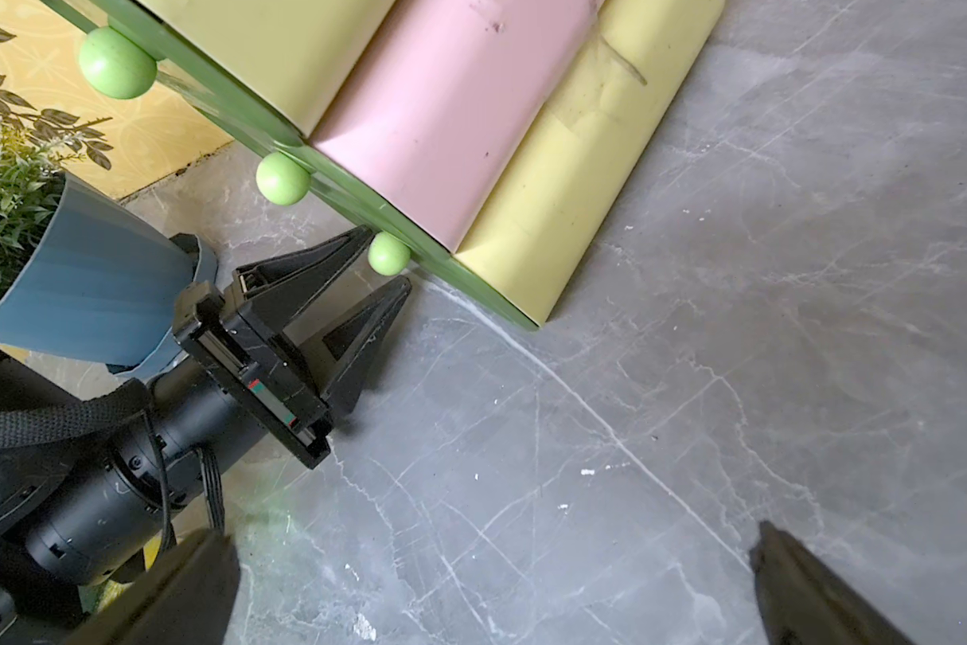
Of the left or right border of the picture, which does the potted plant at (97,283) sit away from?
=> Right
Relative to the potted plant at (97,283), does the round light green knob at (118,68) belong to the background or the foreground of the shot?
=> The foreground
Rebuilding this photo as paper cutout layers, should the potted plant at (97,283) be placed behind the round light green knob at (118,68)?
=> Yes
